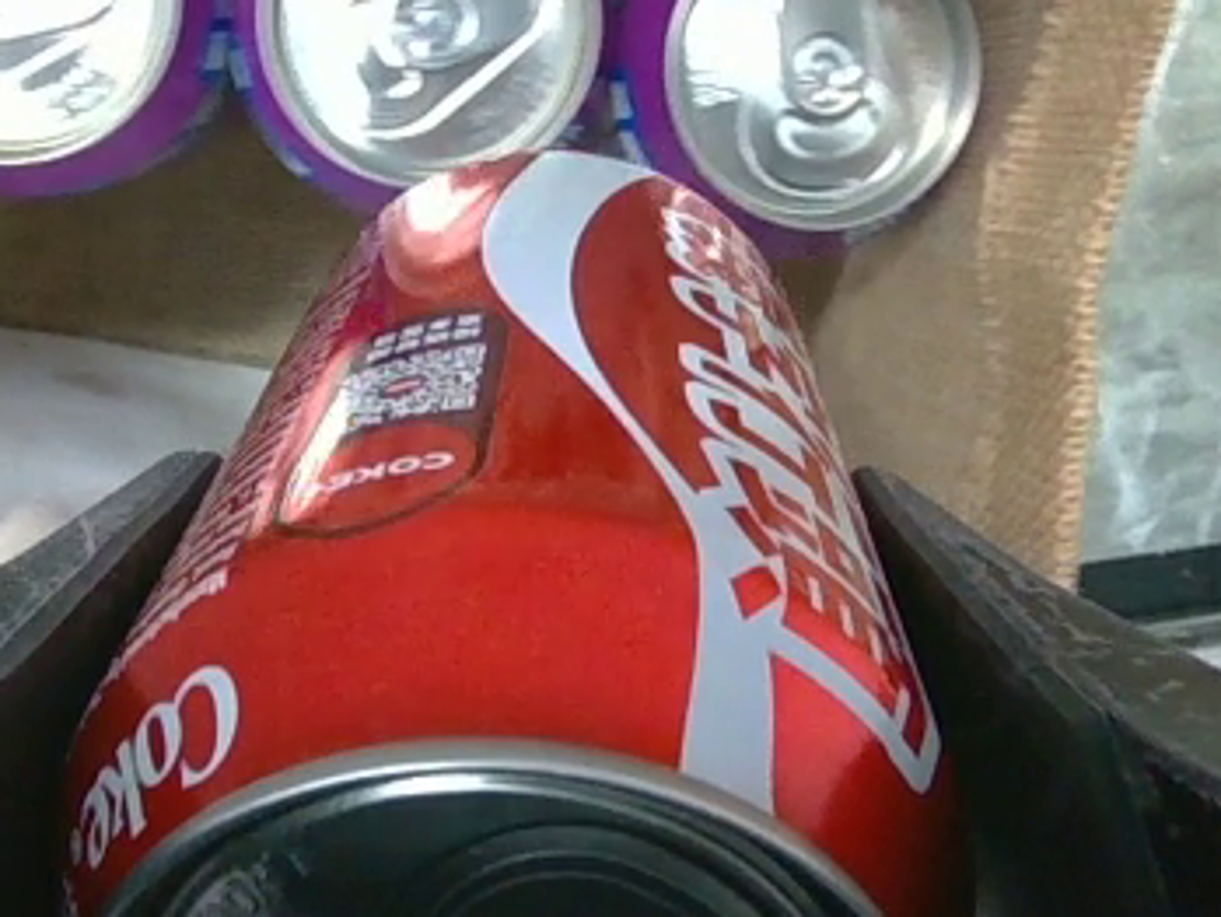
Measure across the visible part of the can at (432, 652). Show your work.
Real size: about 5.5 cm
Opposite edges: (120, 652), (907, 652)
Size in the image = 907 - 120 = 787 px
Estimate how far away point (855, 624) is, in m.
0.10
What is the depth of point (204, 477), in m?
0.14
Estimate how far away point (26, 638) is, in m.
0.10
